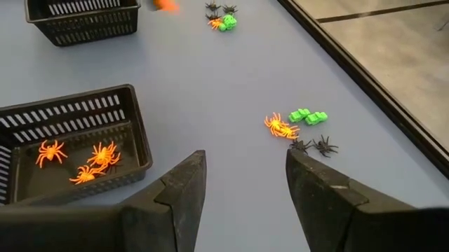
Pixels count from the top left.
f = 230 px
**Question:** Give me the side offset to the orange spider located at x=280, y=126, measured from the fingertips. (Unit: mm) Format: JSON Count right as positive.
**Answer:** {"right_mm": 67}

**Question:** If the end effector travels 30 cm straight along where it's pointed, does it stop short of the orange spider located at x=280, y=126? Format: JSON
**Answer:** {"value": false}

